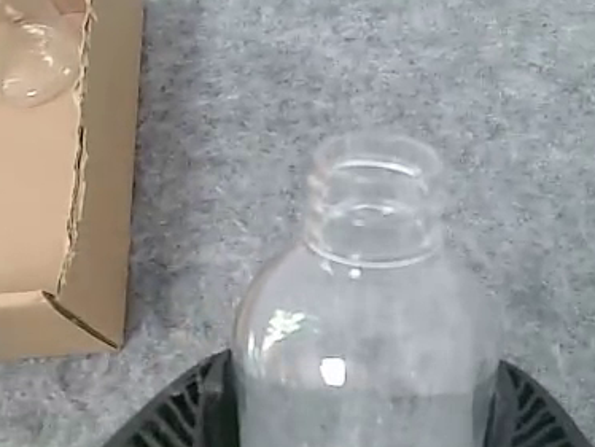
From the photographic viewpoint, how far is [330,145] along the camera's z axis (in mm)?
295

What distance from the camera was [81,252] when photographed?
0.232 m

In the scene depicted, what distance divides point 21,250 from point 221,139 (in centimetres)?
9.0

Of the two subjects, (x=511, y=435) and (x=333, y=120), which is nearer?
(x=511, y=435)

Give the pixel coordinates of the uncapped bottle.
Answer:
(361, 266)

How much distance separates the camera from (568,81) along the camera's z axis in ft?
0.961

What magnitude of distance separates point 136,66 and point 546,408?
25.1 cm

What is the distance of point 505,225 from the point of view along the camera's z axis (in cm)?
26.6

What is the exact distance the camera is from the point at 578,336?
0.791ft

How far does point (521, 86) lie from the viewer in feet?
0.970

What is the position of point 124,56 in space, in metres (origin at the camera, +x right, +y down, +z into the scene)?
(-0.069, -0.067, 0.302)

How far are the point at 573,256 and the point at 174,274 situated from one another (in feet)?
0.491

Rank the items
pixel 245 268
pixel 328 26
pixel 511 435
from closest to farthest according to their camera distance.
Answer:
1. pixel 511 435
2. pixel 245 268
3. pixel 328 26

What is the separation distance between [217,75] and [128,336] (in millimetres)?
122

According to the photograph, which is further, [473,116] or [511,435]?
[473,116]

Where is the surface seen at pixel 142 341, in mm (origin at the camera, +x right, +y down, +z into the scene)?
(-56, 43, 266)

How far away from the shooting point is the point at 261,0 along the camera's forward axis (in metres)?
0.340

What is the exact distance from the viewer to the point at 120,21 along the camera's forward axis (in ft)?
0.993
